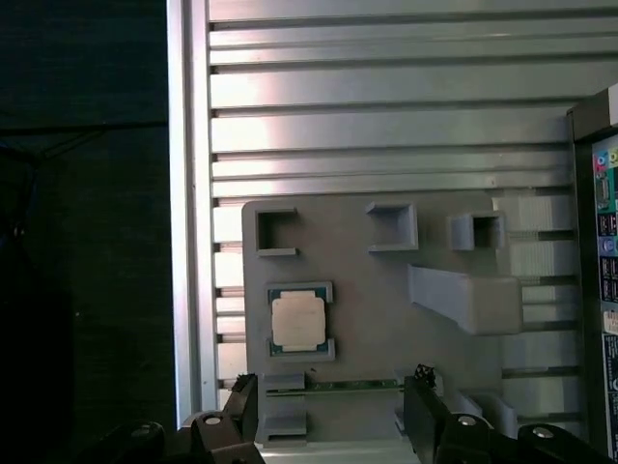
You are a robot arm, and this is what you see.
Operator: Range to the fixture at 386,319?
a) 0.329 meters
b) 0.534 meters
Robot: a
Operator: Tell me the distance between the camera and the cpu at 296,321.
a) 0.313 meters
b) 0.569 meters
Robot: a
Operator: Which sits further from the lens, the memory stick at 338,385 or the spot at pixel 140,282?
a) the memory stick at 338,385
b) the spot at pixel 140,282
Robot: b
Operator: Looking at this photo, is the spot at pixel 485,175 farther from the camera than the spot at pixel 144,249?
a) Yes
b) No
Robot: b
Operator: Where along the depth axis is the spot at pixel 607,126, counting from the camera?
a) 0.444 meters
b) 0.284 meters
c) 0.182 meters
Robot: b
Operator: Find the distance between the spot at pixel 126,78 and the camera.
a) 1.198 meters
b) 0.695 meters
c) 2.066 meters
Robot: a
Operator: How far would I have to move to get from the memory stick at 338,385 to the spot at pixel 140,282 in a straight line?
a) 7.093 meters
b) 1.937 meters
c) 1.012 meters
d) 3.707 meters
Robot: c
